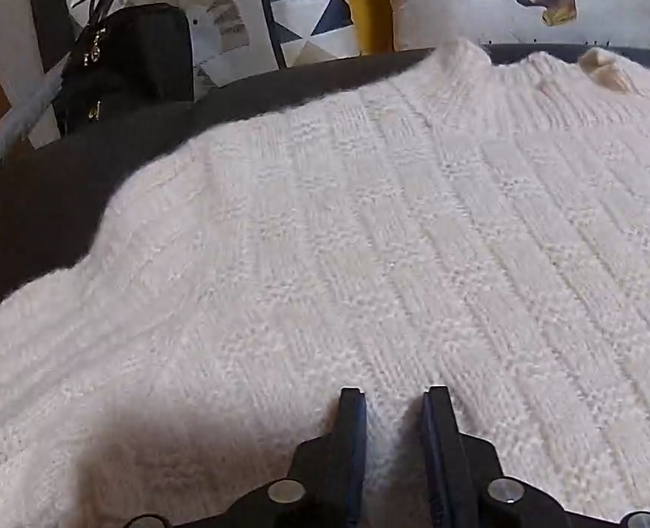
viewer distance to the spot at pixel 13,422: 0.134 m.
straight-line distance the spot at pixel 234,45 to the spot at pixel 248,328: 0.614 m.
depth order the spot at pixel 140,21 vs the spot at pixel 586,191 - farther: The spot at pixel 140,21.
